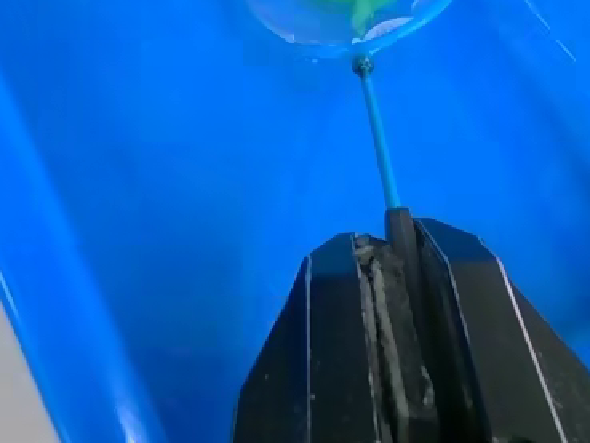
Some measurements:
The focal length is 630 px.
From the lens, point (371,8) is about 17.5 centimeters away.
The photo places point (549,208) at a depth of 18.2 centimeters.
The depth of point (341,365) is 6.2 centimeters.
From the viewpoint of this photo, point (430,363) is 6.9 centimeters away.
